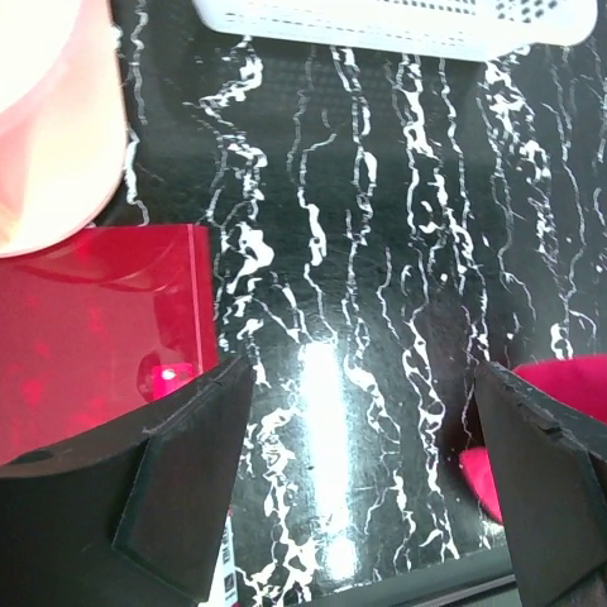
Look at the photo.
fingertip distance (the small white label @ x=223, y=587): 31.0 cm.
